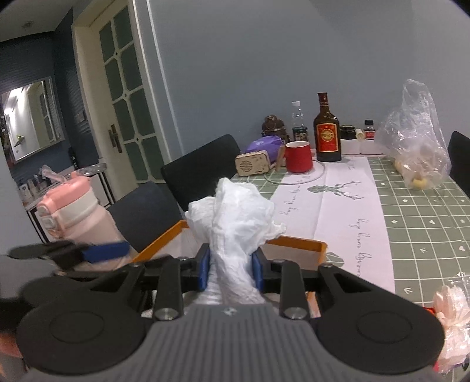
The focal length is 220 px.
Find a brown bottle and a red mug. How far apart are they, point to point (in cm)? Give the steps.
Brown bottle: pixel (325, 124), depth ≈ 67.6 cm
Red mug: pixel (297, 154), depth ≈ 66.1 cm
Difference in the image plane ≈ 16.3 cm
Depth difference = 67.6 − 66.1 = 1.5 cm
Straight-line distance = √(difference in the image plane² + depth difference²) = √(16.3² + 1.5²) = 16.4 cm
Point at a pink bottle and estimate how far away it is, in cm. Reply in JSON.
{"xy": [70, 212], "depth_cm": 18.8}
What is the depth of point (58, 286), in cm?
9.7
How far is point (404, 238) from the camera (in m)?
0.32
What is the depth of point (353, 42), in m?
0.60
